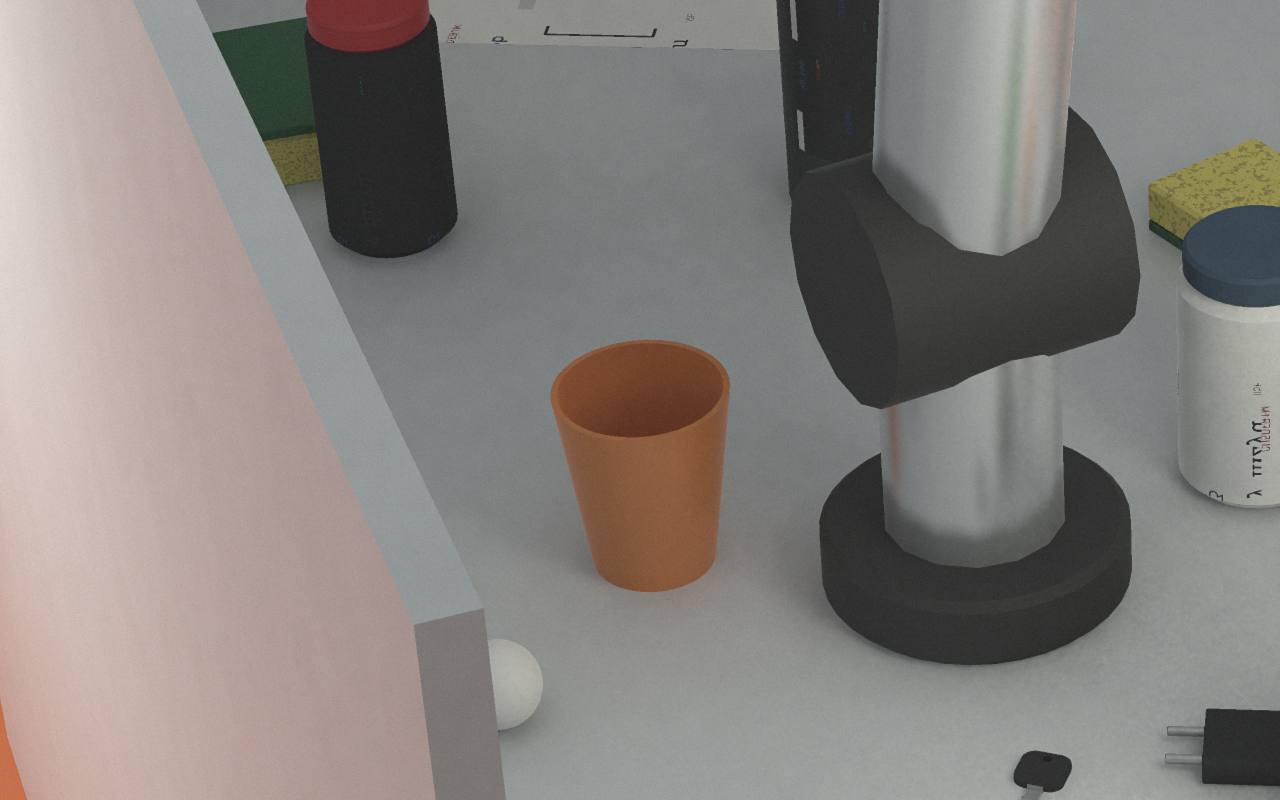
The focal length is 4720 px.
estimated depth of the surface at 499,354 (meters)	2.3
the cup located at 646,458 / the jar located at 381,124 distance (meters)	0.3
the jar located at 381,124 z-depth (meters)	2.4
the cup located at 646,458 depth (meters)	2.1
distance camera to the plug located at 1235,747 (meters)	2.0
the surface at 861,141 → the key located at 1041,773 length (meters)	0.5
